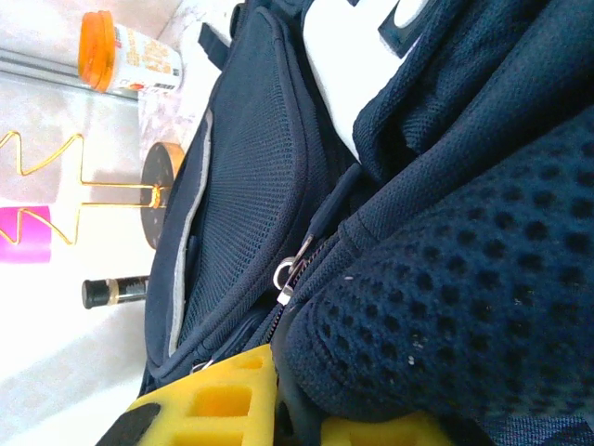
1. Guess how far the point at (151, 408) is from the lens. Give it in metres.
The depth is 0.062m.
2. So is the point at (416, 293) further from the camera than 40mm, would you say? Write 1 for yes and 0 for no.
1
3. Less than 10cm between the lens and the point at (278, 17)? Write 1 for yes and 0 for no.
0
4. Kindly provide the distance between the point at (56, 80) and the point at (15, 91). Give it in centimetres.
Roughly 6.5cm.
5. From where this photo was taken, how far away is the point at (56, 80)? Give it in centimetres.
Roughly 63.8cm from the viewpoint.
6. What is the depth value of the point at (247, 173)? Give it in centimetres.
Close to 18.6cm.
